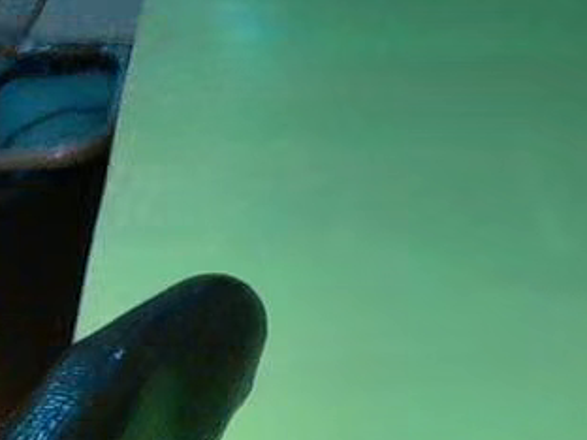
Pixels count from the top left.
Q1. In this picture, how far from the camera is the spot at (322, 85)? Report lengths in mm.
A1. 423 millimeters

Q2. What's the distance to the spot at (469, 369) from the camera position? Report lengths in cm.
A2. 27.6 centimeters

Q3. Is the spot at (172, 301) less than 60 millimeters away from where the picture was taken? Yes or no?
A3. No

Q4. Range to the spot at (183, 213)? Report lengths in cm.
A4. 35.0 centimeters

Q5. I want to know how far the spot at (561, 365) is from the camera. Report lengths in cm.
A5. 27.5 centimeters

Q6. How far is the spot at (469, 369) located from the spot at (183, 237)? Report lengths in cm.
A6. 13.5 centimeters

